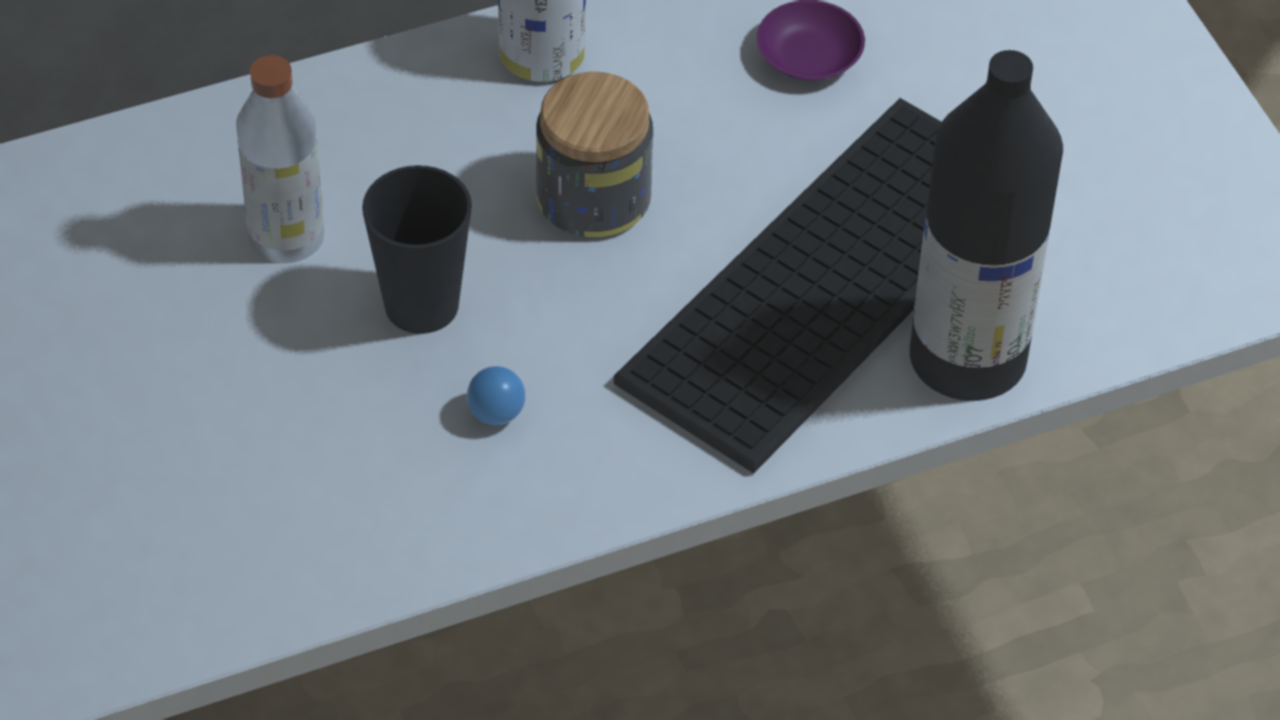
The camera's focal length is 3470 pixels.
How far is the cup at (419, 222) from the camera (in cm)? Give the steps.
True size: about 12.4 cm
Endpoints: (407, 166), (444, 326)
Size in the image = sqrt((444 - 407)^2 + (326 - 166)^2) = 164 px
Distance = focal length * true size / size in the image = 3470 * 12.4 / 164 = 262.4 cm
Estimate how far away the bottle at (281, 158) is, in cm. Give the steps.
True size: about 5.6 cm
Endpoints: (240, 162), (317, 156)
Size in the image = sqrt((317 - 240)^2 + (162 - 156)^2) = 77 px
Distance = focal length * true size / size in the image = 3470 * 5.6 / 77 = 252.4 cm
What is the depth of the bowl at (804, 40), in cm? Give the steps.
True size: about 8.5 cm
Endpoints: (757, 40), (864, 40)
Size in the image = 864 - 757 = 107 px
Distance = focal length * true size / size in the image = 3470 * 8.5 / 107 = 275.7 cm
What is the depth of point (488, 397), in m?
2.496
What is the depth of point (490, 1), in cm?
302.3
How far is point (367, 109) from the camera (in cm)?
271.7
